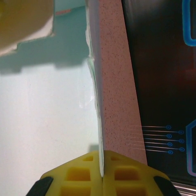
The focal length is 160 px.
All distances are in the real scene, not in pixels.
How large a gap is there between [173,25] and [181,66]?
114 millimetres

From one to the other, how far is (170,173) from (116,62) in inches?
20.57

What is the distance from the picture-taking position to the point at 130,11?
0.450m

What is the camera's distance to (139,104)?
562 mm

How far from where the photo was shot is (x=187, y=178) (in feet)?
1.985

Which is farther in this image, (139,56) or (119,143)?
(139,56)

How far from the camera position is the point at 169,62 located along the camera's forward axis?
46.3 centimetres

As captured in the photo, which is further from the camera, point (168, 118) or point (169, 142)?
point (169, 142)

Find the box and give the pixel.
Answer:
(34, 115)

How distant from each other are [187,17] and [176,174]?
557 millimetres

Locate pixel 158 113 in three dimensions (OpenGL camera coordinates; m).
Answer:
(0.208, -0.054, -0.545)

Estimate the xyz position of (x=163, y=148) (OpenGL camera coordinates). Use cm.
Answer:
(24.7, -19.3, -59.7)

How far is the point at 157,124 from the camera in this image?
56.5cm

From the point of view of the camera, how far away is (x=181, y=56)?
443mm

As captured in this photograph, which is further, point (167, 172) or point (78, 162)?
point (167, 172)

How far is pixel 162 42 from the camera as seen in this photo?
17.67 inches

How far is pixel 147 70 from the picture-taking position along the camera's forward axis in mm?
500

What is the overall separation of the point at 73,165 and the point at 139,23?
46.9 cm
